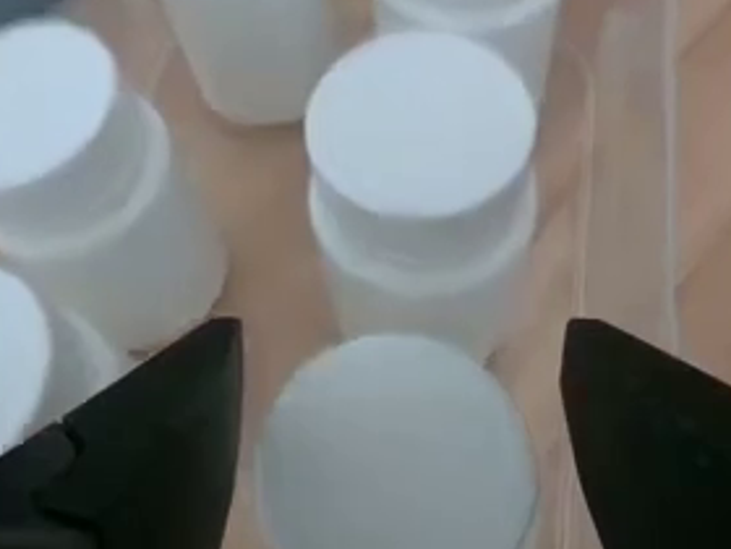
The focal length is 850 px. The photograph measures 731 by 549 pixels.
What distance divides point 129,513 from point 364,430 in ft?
0.144

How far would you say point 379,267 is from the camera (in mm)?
135

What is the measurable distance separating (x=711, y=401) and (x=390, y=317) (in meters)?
0.070

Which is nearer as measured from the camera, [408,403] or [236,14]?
[408,403]

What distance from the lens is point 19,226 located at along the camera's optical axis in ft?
0.442

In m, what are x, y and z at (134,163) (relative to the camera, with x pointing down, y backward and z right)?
(-0.019, -0.139, -0.039)

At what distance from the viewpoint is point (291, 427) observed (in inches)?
4.16

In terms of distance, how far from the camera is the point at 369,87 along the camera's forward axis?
0.426ft

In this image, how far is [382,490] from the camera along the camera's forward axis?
102 mm

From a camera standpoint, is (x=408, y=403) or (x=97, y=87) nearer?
(x=408, y=403)

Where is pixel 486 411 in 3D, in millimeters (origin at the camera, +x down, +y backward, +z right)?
(16, -105, 14)

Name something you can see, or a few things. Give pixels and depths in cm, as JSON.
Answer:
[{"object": "bottle", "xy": [395, 487], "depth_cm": 10.2}]

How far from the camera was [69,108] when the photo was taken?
5.10 inches

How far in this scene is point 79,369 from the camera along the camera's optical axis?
0.387 ft

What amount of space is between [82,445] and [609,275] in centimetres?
14.7

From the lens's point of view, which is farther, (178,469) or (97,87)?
(97,87)

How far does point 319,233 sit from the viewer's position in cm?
14.1

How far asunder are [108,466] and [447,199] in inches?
2.68
